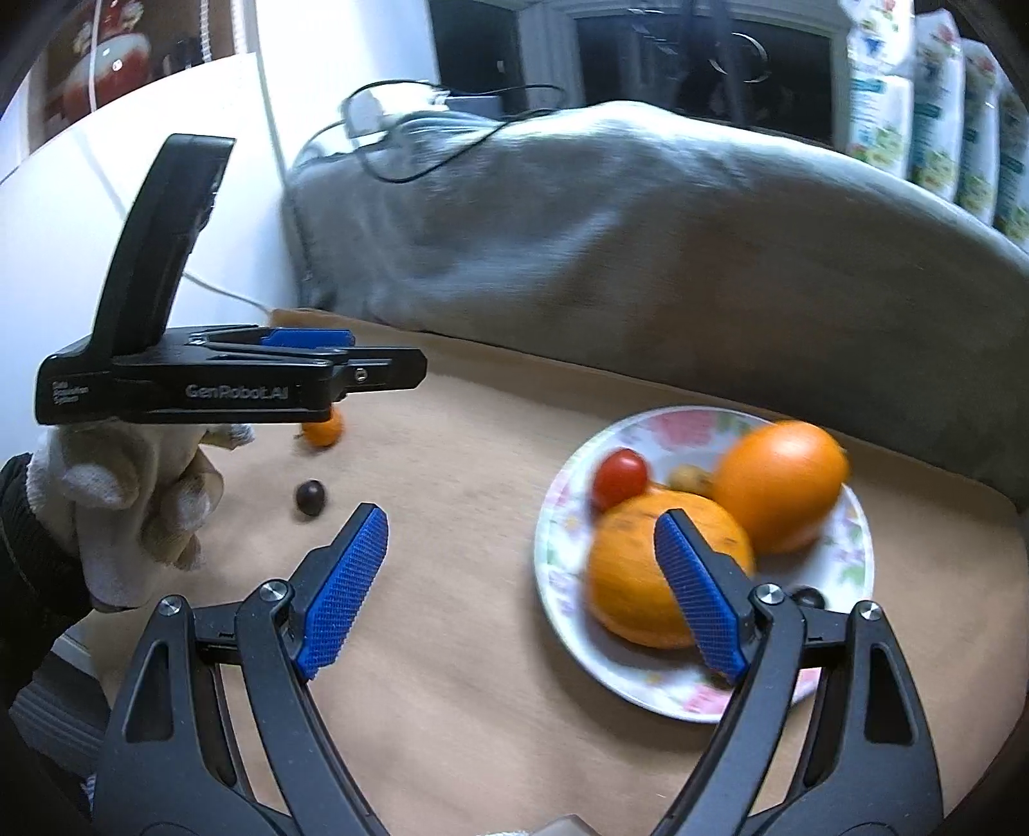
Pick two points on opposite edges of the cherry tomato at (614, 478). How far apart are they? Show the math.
True size ≈ 3.1 cm
Edges: (590, 490), (646, 463)
Size in pixels = √((646 − 590)² + (490 − 463)²) = 62 px
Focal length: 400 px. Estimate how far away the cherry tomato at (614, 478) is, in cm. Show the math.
Depth = focal length × true size / size in pixels = 400 × 3.1 / 62 = 20.0 cm
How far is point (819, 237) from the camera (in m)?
0.15
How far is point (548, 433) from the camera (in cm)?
26.7
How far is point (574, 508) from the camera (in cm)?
19.7
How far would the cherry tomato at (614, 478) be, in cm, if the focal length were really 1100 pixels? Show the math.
Depth = focal length × true size / size in pixels = 1100 × 3.1 / 62 = 55.0 cm
